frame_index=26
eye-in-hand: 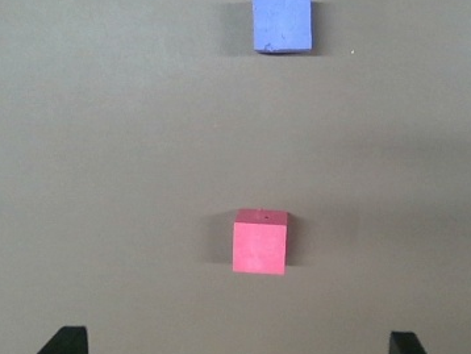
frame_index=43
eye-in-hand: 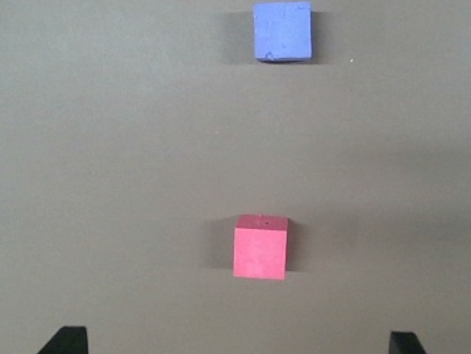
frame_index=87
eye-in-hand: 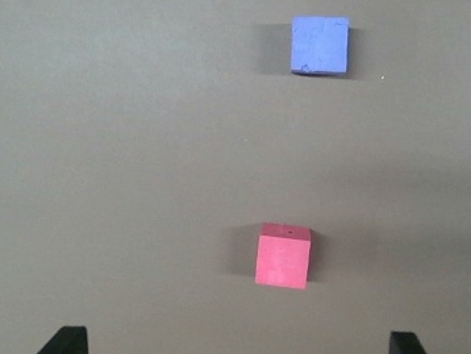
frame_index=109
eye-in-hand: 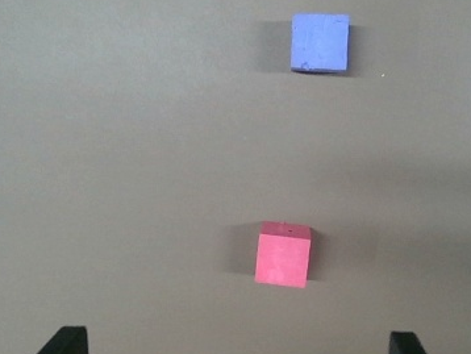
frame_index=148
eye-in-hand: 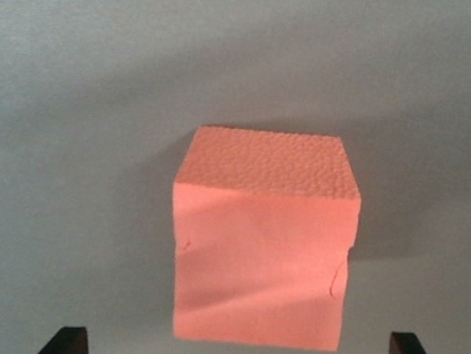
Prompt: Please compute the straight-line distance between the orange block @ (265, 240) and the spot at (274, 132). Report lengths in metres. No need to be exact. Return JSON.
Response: {"answer_m": 0.06}

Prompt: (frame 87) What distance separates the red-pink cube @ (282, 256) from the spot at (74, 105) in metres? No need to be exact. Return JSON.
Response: {"answer_m": 0.32}

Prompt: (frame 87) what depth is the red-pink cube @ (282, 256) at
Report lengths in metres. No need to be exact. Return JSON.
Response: {"answer_m": 0.59}

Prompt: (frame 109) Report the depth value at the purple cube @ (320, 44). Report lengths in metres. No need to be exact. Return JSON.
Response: {"answer_m": 0.55}

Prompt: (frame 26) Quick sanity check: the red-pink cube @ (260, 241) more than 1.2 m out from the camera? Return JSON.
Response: {"answer": false}

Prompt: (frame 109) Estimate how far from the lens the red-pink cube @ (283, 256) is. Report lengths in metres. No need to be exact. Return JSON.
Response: {"answer_m": 0.59}

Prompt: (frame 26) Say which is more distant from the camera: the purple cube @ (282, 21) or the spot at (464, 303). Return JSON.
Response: {"answer": "spot at (464, 303)"}

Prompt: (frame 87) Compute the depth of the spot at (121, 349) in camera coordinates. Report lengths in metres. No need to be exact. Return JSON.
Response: {"answer_m": 0.69}

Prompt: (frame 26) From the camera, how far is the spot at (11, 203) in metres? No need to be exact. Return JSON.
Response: {"answer_m": 0.66}

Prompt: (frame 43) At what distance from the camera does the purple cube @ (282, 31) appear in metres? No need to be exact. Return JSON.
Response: {"answer_m": 0.54}

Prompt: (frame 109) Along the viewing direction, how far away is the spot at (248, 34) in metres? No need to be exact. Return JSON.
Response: {"answer_m": 0.61}

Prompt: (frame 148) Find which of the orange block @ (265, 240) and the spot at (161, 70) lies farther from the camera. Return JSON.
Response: {"answer": "spot at (161, 70)"}

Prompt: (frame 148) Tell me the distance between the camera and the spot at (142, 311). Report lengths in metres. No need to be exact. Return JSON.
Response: {"answer_m": 0.25}

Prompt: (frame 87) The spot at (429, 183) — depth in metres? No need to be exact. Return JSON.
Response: {"answer_m": 0.62}

